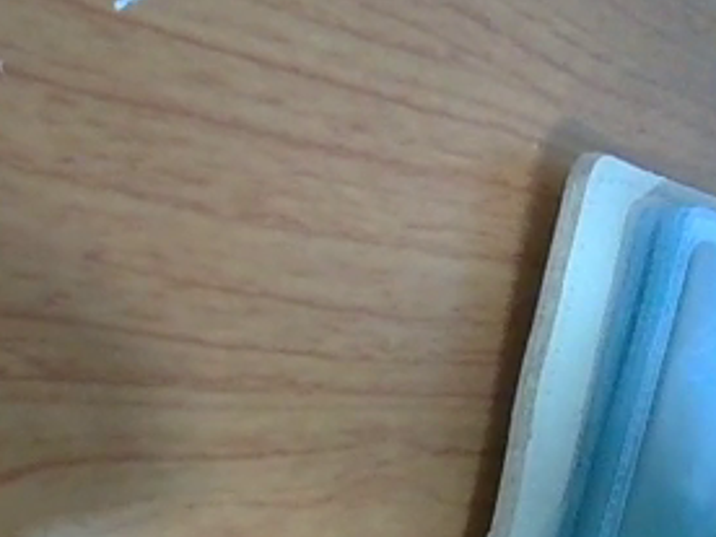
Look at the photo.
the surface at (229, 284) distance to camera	11 centimeters.
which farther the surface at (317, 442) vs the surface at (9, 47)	The surface at (317, 442).
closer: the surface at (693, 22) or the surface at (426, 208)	The surface at (426, 208).
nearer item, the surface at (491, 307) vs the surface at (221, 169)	The surface at (221, 169).
